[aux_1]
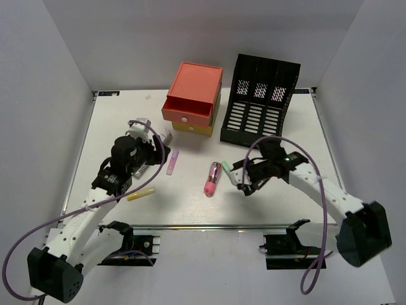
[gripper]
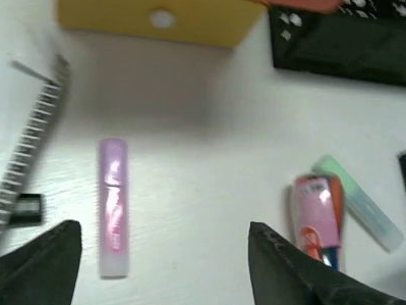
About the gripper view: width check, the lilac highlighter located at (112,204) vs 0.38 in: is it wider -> Yes.
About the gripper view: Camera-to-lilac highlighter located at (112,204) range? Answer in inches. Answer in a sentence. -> The distance from the camera to the lilac highlighter located at (112,204) comes out to 13.1 in.
